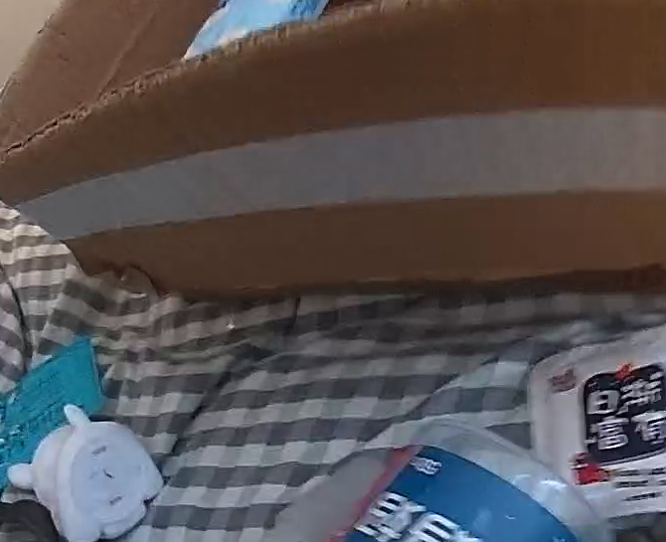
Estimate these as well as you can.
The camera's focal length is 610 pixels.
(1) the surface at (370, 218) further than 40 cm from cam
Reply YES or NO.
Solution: NO
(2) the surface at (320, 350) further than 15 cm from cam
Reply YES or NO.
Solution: YES
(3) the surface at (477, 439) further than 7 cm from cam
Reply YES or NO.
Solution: YES
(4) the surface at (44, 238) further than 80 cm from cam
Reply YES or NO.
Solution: NO
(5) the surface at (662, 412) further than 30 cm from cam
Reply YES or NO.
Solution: NO
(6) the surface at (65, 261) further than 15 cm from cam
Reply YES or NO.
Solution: YES
